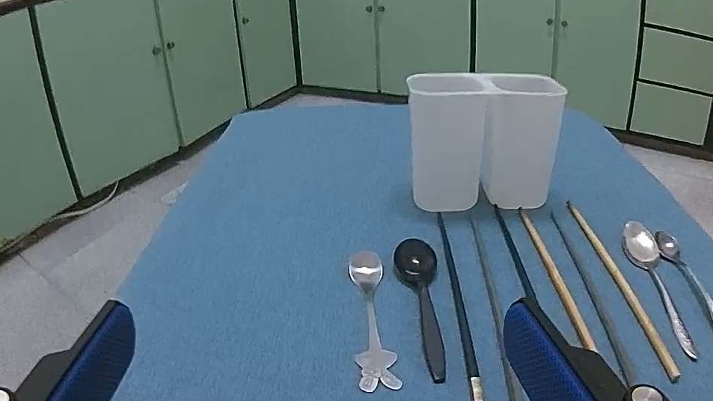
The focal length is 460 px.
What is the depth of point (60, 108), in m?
1.308
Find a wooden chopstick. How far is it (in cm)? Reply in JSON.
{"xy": [607, 261], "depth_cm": 33.8}
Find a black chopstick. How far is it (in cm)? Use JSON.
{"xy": [458, 298], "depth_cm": 32.8}
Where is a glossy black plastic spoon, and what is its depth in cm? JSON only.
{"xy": [416, 264], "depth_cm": 35.1}
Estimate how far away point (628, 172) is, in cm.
47.7
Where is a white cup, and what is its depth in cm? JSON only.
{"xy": [445, 102], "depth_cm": 38.6}
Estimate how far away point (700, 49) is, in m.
1.291
